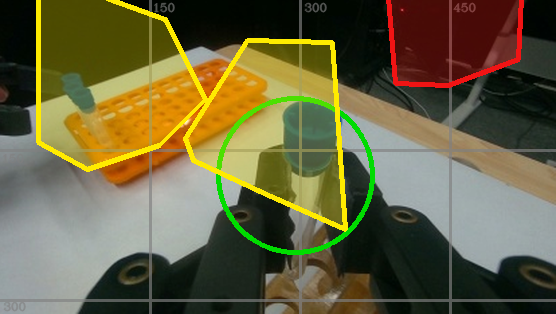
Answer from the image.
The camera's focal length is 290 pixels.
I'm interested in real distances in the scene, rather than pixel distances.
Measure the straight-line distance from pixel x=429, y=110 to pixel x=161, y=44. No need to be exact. Approx. 136 cm
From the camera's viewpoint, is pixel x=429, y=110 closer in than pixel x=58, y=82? No
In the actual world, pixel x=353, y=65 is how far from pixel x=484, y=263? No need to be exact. Approx. 150 cm
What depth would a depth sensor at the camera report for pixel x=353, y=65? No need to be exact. Approx. 161 cm
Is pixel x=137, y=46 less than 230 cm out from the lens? Yes
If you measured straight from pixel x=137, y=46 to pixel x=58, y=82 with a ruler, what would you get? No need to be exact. Approx. 89 cm
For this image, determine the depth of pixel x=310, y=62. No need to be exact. Approx. 160 cm
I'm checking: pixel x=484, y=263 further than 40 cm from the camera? No
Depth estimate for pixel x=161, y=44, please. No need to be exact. Approx. 117 cm
